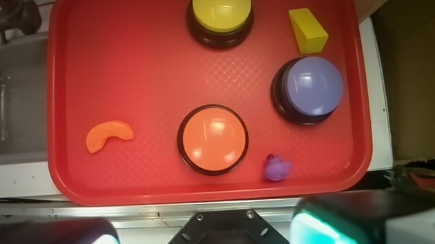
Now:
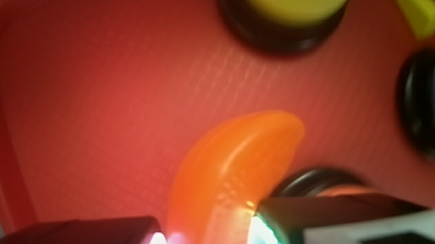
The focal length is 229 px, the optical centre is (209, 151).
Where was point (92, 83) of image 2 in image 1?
[121, 35]
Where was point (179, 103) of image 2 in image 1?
[161, 56]
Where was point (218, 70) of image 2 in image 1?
[185, 46]
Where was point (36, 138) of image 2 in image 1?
[84, 54]
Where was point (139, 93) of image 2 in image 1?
[143, 46]
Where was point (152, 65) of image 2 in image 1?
[154, 35]
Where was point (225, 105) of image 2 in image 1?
[184, 63]
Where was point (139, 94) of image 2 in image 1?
[142, 47]
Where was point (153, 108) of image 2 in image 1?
[147, 55]
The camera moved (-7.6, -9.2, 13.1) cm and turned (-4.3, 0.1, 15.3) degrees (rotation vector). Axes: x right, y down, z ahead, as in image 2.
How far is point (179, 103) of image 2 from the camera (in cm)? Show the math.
Same point in image 1: (161, 56)
Lens distortion: small
With the camera's turn undone = (161, 56) rotated by (4.3, -0.1, -15.3) degrees = (133, 52)
Parallax in y = 52 − 103 = -51 px
Pixels from centre = 52 − 151 = -99 px
Depth = (focal length × move down − pixels from centre × move ahead) / parallax = (229 × (-9.2) − (-99) × 13.1) / (-51) = (-2106.8 − (-1296.9)) / (-51) = -809.9 / (-51) = 15.9 cm
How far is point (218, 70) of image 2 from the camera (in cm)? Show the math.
Same point in image 1: (185, 46)
Lens distortion: small
With the camera's turn undone = (185, 46) rotated by (4.3, -0.1, -15.3) degrees = (154, 35)
Parallax in x = 154 − 218 = -64 px
Pixels from centre = 154 − 209 = -55 px
Depth = (focal length × move right − pixels from centre × move ahead) / parallax = (229 × (-7.6) − (-55) × 13.1) / (-64) = (-1740.4 − (-720.5)) / (-64) = -1019.9 / (-64) = 15.9 cm
